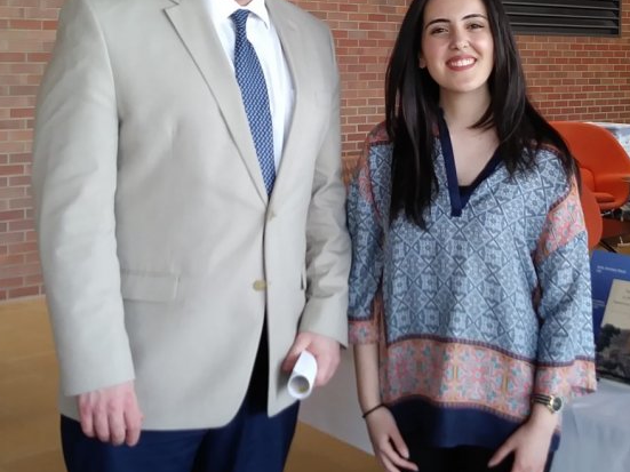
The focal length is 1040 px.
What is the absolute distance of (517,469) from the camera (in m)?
1.66

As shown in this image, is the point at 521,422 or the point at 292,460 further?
the point at 292,460

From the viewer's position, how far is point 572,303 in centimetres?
168

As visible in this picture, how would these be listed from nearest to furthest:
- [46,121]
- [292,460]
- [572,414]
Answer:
[46,121]
[572,414]
[292,460]

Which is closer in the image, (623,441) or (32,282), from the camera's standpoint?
(623,441)

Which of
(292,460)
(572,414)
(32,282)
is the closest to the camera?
(572,414)

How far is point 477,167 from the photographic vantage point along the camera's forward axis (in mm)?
1760

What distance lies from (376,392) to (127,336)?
44 centimetres

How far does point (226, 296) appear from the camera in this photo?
68.6 inches

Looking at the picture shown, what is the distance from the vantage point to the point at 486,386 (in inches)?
67.2

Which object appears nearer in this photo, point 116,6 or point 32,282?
point 116,6

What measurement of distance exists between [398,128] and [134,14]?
1.60 feet

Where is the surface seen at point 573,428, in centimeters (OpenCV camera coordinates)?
(50, 37, 202)

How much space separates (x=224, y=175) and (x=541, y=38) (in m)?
8.04

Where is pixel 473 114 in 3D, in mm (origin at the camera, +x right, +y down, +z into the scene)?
(276, -210, 1790)

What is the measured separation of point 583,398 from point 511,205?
61 cm

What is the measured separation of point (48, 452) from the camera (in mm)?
3967

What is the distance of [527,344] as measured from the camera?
1704mm

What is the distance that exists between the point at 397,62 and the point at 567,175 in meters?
0.35

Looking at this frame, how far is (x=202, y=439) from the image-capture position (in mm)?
1858

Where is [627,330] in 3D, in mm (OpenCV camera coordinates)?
(671, 205, 2214)

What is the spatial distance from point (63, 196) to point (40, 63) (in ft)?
15.9

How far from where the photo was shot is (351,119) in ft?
25.9
